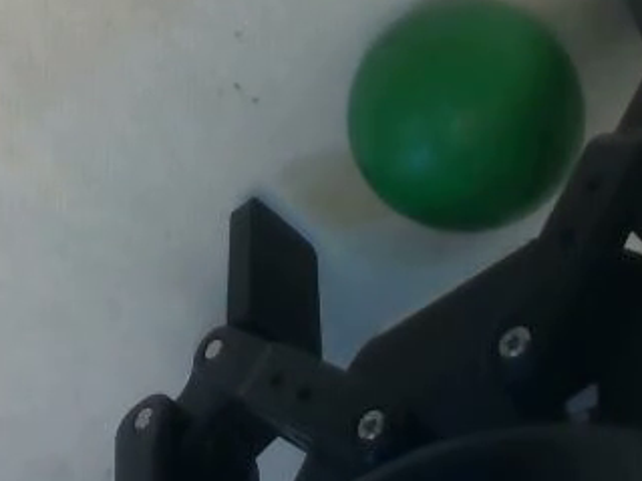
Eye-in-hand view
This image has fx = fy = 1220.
- Depth to the point at (x=192, y=143), please.
- 26.2 cm.
- What's the z-distance of the point at (x=200, y=113) from the camera?
- 25.6 cm.
- I'd like the distance from the camera to the point at (x=13, y=401).
- 32.0 cm.
